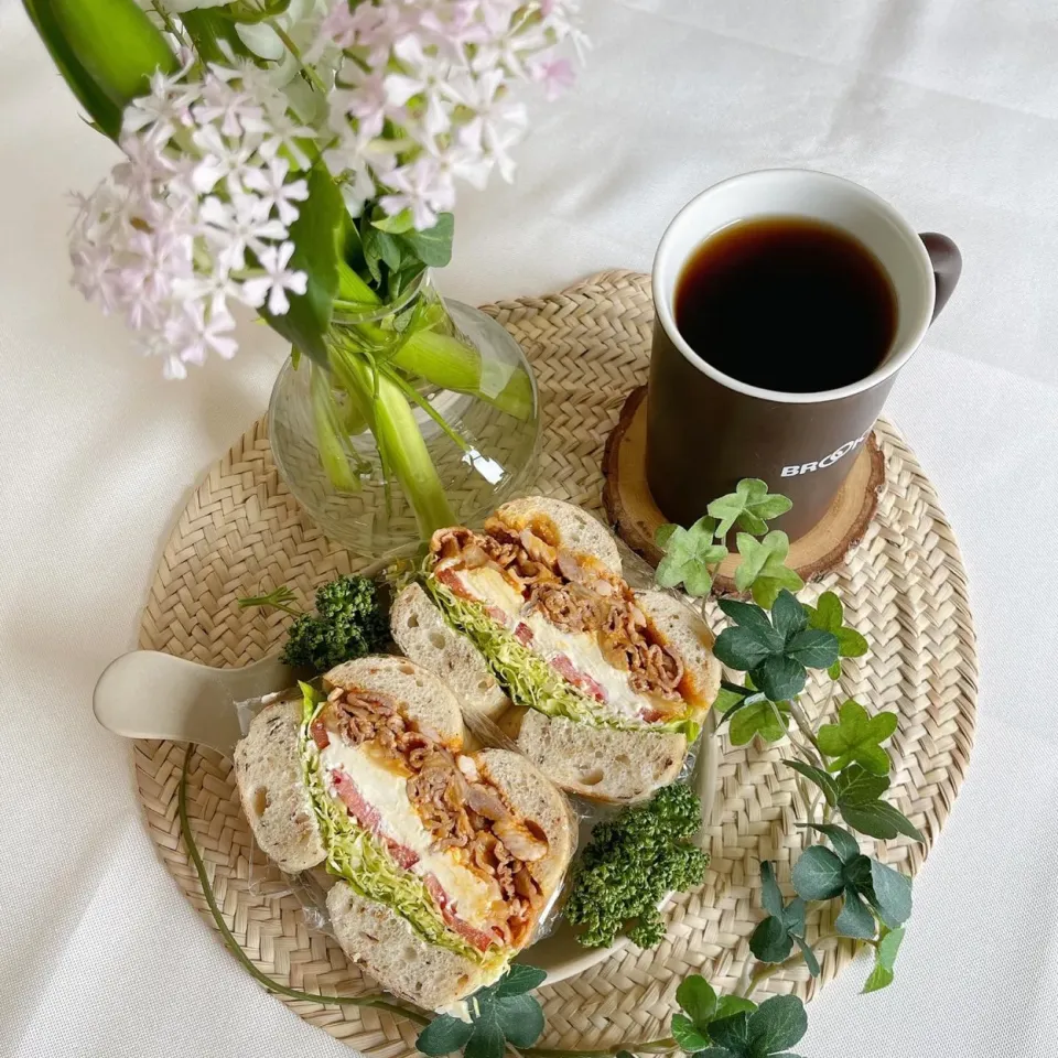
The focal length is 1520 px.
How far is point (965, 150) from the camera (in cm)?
71.3
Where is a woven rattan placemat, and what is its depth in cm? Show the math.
Position in the image: (749, 780)
Edges: (135, 747), (974, 668)
Apparent size = √((974 − 135)² + (747 − 668)²) = 843 px
Actual size ≈ 32.9 cm
Depth = focal length × actual size / apparent size = 1520 × 32.9 / 843 = 59.3 cm
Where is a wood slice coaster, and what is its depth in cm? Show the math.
Position in the image: (647, 514)
Edges: (607, 481), (867, 525)
Apparent size = √((867 − 607)² + (525 − 481)²) = 264 px
Actual size ≈ 10.4 cm
Depth = focal length × actual size / apparent size = 1520 × 10.4 / 264 = 59.9 cm
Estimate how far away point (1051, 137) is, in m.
0.71
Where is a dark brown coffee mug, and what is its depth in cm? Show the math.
Position in the image: (776, 421)
Edges: (687, 524), (865, 190)
Apparent size = √((865 − 687)² + (524 − 190)²) = 378 px
Actual size ≈ 12.9 cm
Depth = focal length × actual size / apparent size = 1520 × 12.9 / 378 = 51.9 cm
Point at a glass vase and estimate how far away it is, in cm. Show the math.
Position in the image: (405, 421)
Edges: (288, 485), (524, 357)
Apparent size = √((524 − 288)² + (485 − 357)²) = 268 px
Actual size ≈ 9.8 cm
Depth = focal length × actual size / apparent size = 1520 × 9.8 / 268 = 55.6 cm
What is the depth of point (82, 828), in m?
0.59
